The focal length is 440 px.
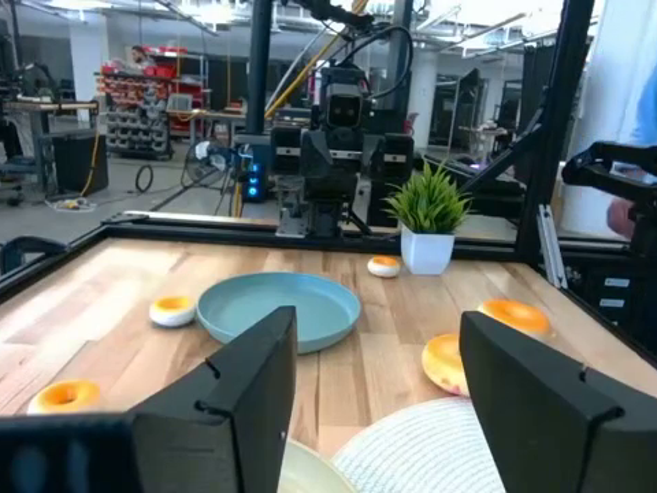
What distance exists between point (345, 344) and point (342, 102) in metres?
0.296

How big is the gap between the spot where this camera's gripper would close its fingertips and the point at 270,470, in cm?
4.4

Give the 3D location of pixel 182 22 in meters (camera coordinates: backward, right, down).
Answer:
(-4.176, -1.358, -2.088)

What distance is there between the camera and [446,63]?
12.719ft

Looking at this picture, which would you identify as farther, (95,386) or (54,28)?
(54,28)

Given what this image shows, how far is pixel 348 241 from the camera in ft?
2.393

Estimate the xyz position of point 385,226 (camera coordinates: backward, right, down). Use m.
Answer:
(-0.797, 0.103, -0.036)

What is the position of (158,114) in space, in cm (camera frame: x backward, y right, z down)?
(-433.2, -164.2, -127.4)

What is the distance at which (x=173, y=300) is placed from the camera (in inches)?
19.30

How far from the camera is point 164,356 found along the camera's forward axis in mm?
411

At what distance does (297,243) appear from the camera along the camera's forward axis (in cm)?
72.4

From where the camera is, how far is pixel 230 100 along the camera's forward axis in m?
4.320

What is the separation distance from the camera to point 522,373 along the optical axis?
0.248 ft

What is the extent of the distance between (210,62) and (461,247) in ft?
13.647

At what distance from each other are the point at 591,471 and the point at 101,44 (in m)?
5.168

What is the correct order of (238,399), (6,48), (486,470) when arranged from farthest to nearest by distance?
(6,48), (486,470), (238,399)

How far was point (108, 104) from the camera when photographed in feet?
14.051

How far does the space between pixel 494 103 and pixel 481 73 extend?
0.946 feet

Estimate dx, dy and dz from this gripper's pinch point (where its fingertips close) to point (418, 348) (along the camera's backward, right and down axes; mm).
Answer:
(-346, 79, 86)

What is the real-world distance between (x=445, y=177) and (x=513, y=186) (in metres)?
0.202

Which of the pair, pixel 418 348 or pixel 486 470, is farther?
pixel 418 348

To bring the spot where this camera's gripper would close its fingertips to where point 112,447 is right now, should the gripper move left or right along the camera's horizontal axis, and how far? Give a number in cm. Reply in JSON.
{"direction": "left", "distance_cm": 3.1}

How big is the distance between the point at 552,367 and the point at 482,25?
14.283 feet

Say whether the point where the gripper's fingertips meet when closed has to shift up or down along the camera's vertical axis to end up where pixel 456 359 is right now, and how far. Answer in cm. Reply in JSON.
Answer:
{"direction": "down", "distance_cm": 8.2}

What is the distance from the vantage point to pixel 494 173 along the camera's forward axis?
74.7cm

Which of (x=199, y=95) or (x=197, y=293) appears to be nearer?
(x=197, y=293)

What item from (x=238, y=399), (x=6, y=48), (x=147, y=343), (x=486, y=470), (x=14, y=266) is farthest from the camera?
(x=6, y=48)
